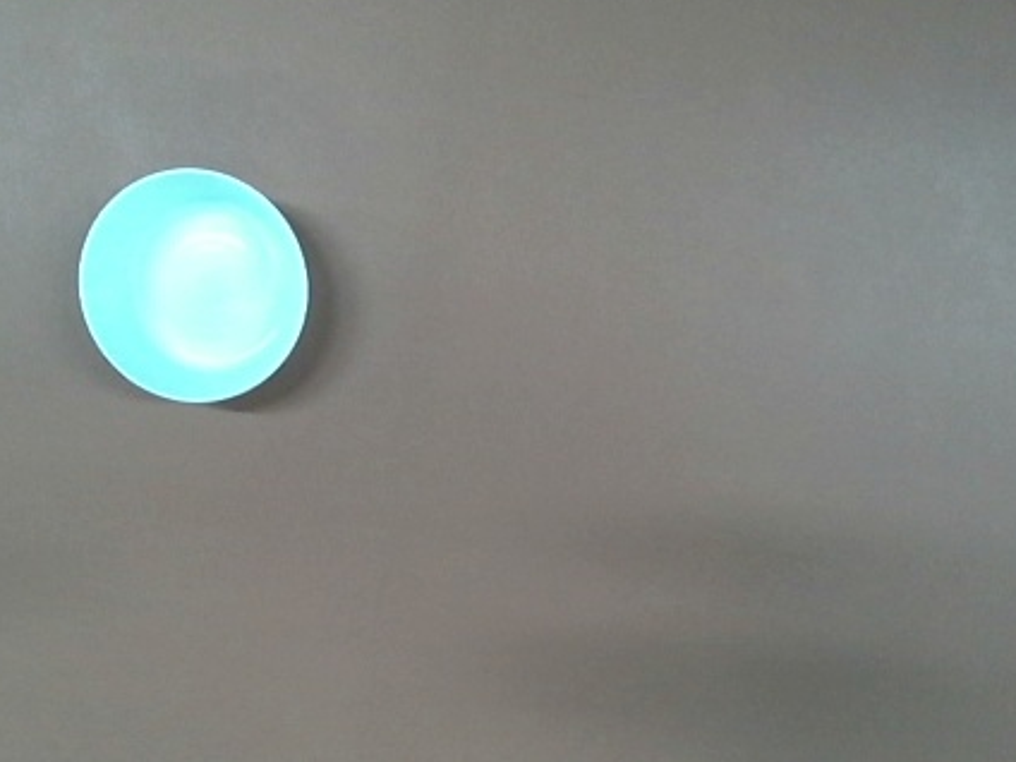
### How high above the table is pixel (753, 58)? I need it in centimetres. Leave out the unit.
0

